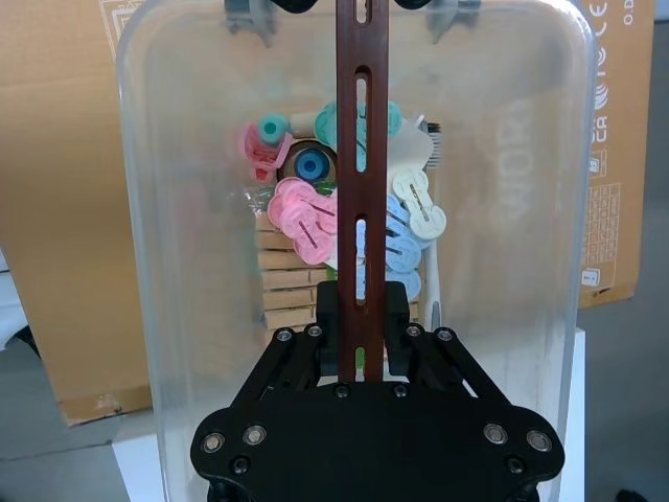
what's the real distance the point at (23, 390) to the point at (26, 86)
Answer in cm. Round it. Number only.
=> 80
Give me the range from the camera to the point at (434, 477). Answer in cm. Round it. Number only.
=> 10
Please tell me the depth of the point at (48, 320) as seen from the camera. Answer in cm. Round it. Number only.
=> 38
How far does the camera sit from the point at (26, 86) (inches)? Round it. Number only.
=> 13
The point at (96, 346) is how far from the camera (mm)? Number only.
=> 393
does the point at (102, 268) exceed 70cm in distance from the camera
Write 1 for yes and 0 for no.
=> 0
